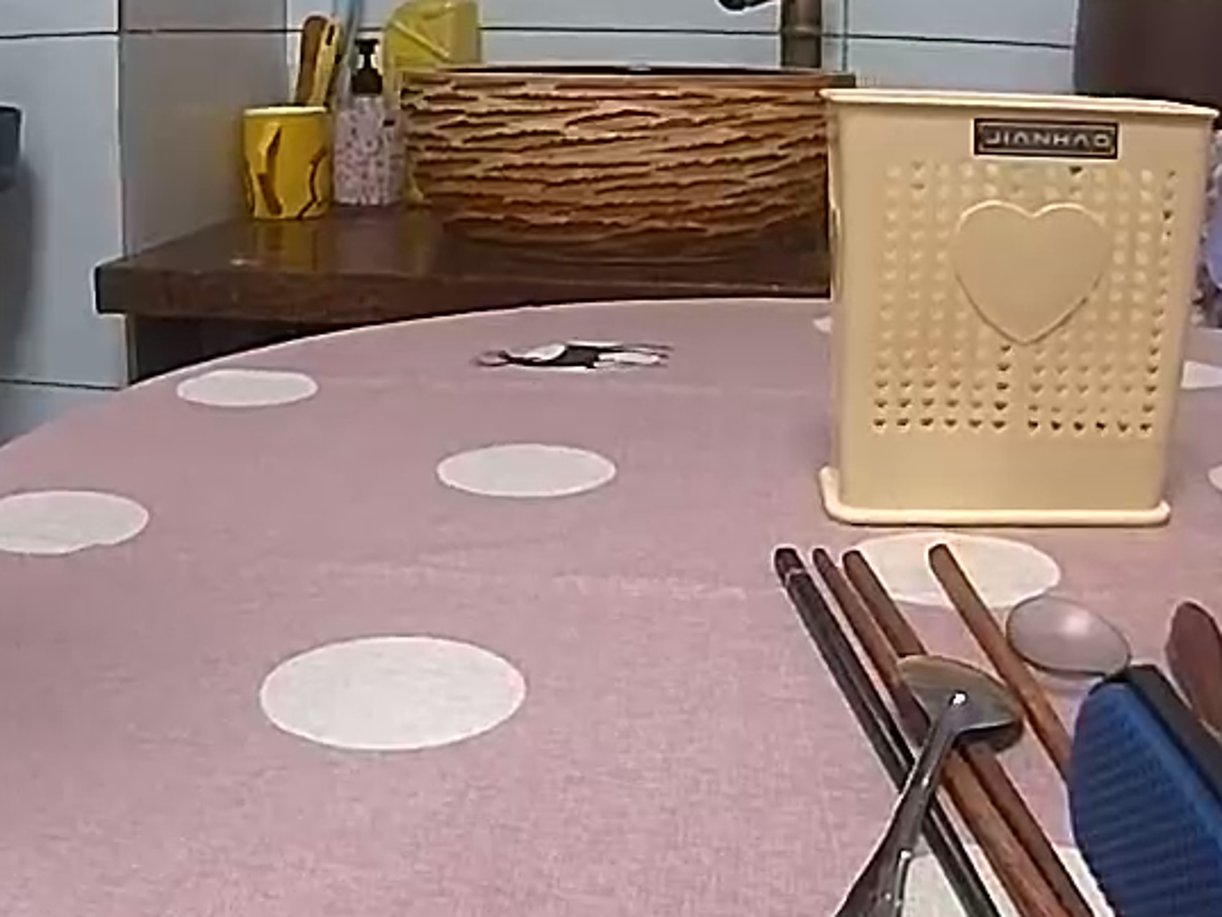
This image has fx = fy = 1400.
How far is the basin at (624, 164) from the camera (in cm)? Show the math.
Real size ≈ 14.0 cm
Edge pixels: (620, 255), (623, 68)
Apparent size = √((623 − 620)² + (255 − 68)²) = 187 px
Distance from the camera = focal length × real size / apparent size = 1400 × 14.0 / 187 = 104.8 cm
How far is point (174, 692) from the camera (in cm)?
36.3
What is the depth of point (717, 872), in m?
0.28
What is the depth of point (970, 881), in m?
0.26
